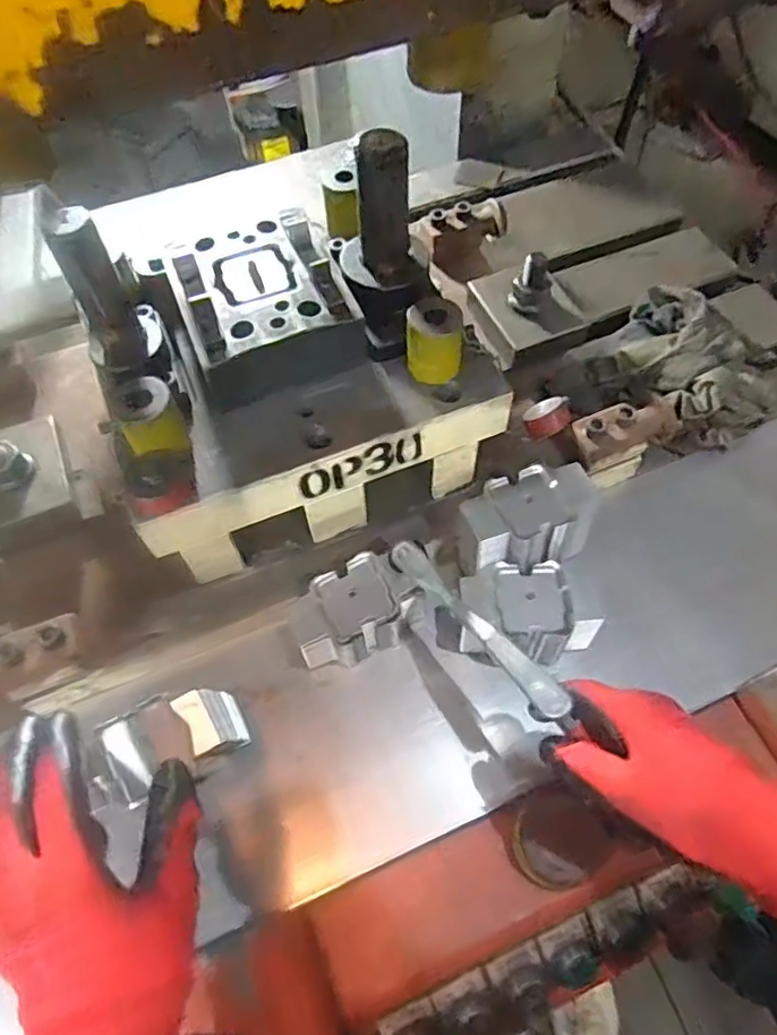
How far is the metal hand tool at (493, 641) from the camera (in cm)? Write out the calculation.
Edge pixels: (399, 543), (574, 728)
Real span parallel to the image plane ≈ 16.3 cm
Apparent span = √((574 − 399)² + (728 − 543)²) = 255 px
Focal length ≈ 660 px
Distance = focal length × real span ÷ apparent span = 660 × 16.3 ÷ 255 = 42.2 cm
